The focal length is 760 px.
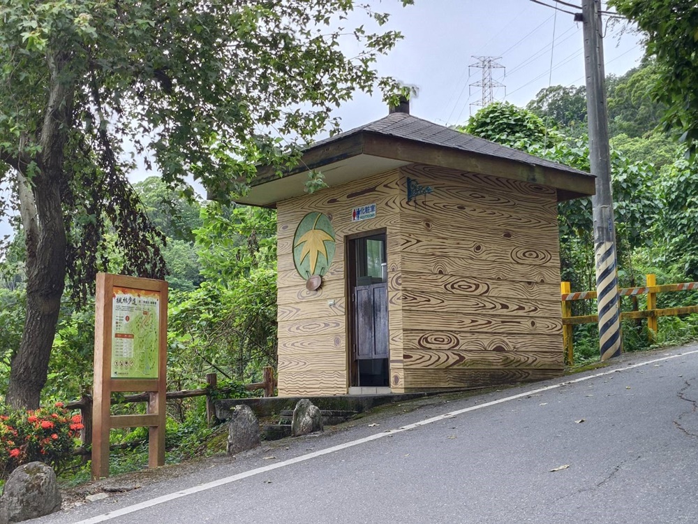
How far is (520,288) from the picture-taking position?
471 inches

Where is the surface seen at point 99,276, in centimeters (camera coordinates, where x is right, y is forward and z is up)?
(-266, 809, -15)

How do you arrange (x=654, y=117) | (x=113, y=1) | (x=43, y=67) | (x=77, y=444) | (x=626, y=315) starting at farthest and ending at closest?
1. (x=654, y=117)
2. (x=626, y=315)
3. (x=77, y=444)
4. (x=43, y=67)
5. (x=113, y=1)

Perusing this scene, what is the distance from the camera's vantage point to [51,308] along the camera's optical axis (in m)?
9.62

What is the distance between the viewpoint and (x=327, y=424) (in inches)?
401

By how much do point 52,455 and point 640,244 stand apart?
50.5 feet

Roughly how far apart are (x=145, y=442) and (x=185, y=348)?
7.86 feet

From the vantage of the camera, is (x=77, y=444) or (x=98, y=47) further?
(x=77, y=444)

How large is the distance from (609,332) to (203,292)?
8598 mm

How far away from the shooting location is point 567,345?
15672 millimetres

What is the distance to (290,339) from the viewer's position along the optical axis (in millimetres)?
12359

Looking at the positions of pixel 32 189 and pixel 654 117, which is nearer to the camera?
pixel 32 189

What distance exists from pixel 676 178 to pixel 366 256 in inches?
502

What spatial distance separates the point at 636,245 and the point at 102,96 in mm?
13905

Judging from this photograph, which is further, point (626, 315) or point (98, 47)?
point (626, 315)

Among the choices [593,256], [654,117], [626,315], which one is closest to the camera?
[626,315]

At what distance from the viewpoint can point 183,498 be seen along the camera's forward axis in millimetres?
6152

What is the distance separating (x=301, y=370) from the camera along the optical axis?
12.1 metres

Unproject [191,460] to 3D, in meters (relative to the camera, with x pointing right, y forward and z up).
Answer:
(-1.97, 9.48, -2.47)

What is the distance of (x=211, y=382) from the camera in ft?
42.7

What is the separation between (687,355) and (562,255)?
297 inches

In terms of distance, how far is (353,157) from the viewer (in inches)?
398

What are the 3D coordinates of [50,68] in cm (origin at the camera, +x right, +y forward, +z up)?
(-301, 764, 195)
